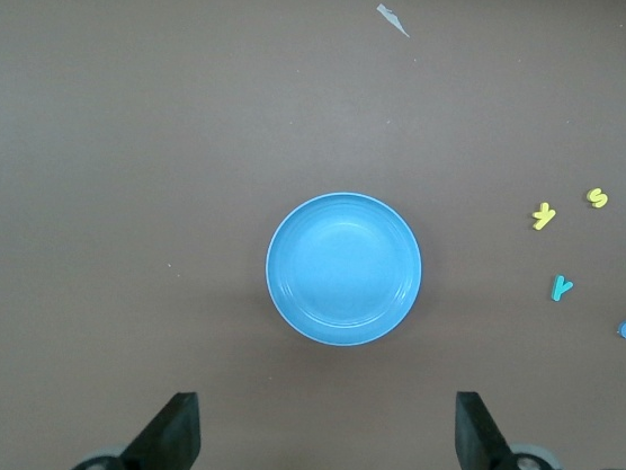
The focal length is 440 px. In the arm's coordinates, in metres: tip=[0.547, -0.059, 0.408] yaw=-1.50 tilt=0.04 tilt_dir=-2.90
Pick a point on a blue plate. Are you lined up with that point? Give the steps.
Blue plate: pixel (343, 254)
Going straight down, the gripper lands at: (346, 246)
Gap right in the picture ≈ -0.003 m
Gap up in the picture ≈ -0.010 m
Picture right, in the arm's axes = (cos(yaw), sin(yaw)) = (cos(-1.50), sin(-1.50)) = (0.071, -0.997)
Picture up, in the arm's axes = (-sin(yaw), cos(yaw)) = (0.997, 0.071)
Move = gap right * picture right + gap up * picture up = -0.003 * (0.071, -0.997) + (-0.010) * (0.997, 0.071) = (-0.010, 0.002) m
Goal = tip + move = (0.547, -0.059) + (-0.010, 0.002) = (0.537, -0.057) m
Distance to move = sqrt((-0.010)^2 + 0.002^2) = 0.010 m
Lined up (within 0.02 m)? 0.010 < 0.02, so yes
